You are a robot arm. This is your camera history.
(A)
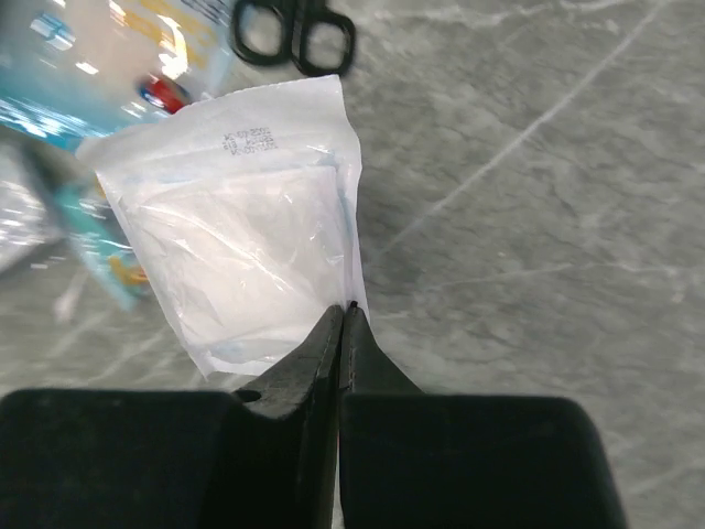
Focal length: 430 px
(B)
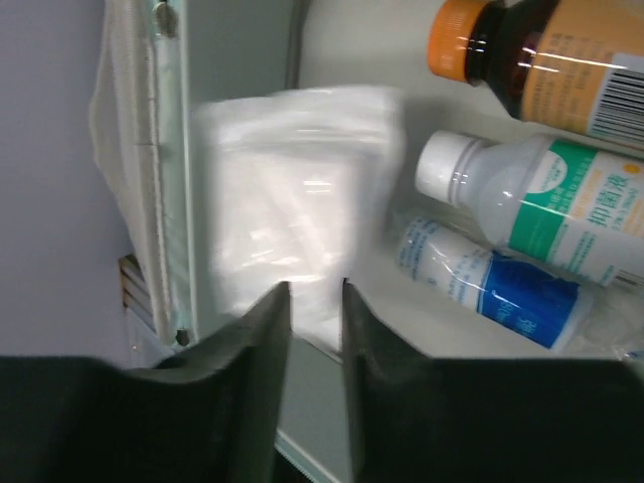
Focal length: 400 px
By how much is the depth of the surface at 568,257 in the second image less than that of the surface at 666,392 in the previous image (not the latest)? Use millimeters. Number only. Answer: 171
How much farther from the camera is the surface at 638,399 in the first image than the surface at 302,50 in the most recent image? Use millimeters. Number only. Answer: 88
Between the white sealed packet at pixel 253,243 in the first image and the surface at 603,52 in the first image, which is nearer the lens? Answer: white sealed packet at pixel 253,243 in the first image
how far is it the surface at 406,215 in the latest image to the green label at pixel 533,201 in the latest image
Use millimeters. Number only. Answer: 85
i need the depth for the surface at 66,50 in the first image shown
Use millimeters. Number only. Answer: 195
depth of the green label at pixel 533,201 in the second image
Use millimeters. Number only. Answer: 132
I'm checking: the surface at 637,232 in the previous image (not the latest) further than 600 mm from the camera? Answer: no
